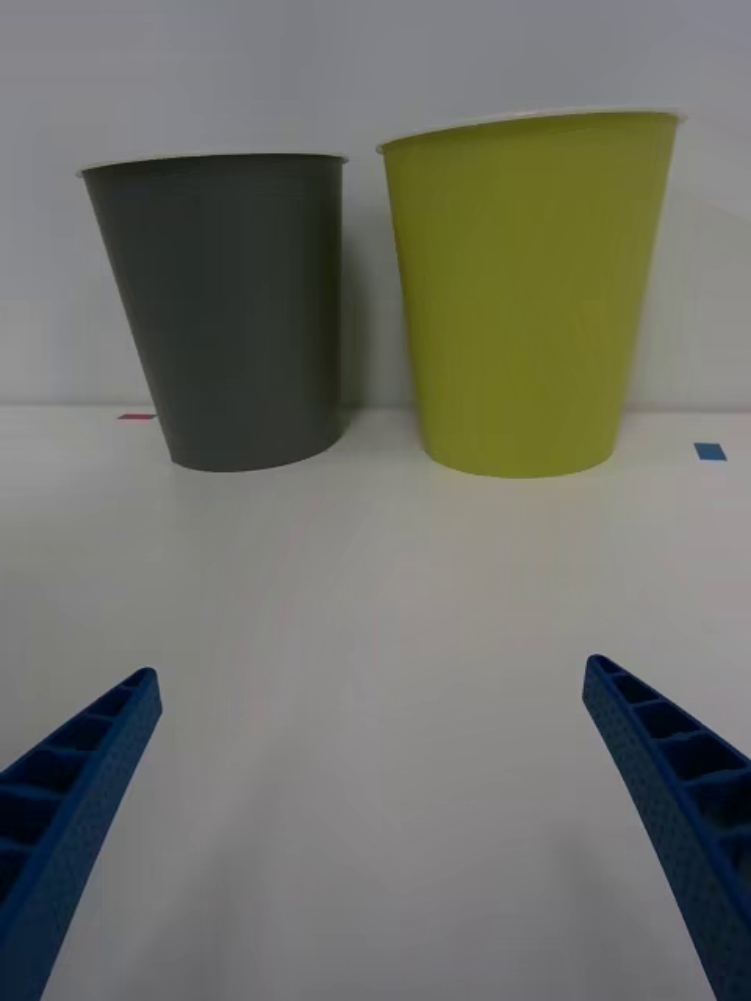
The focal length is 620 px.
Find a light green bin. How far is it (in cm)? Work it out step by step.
Location: (524, 297)
Opposite edges: (527, 117), (571, 472)
Apparent size = √((571 - 527)² + (472 - 117)²) = 358 px
True size ≈ 23.4 cm
Depth = focal length · true size / apparent size = 620 · 23.4 / 358 = 40.5 cm
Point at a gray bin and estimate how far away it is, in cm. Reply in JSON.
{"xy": [229, 313], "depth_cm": 44.5}
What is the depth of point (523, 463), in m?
0.450
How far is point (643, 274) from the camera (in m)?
0.416
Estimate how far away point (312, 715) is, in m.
0.250
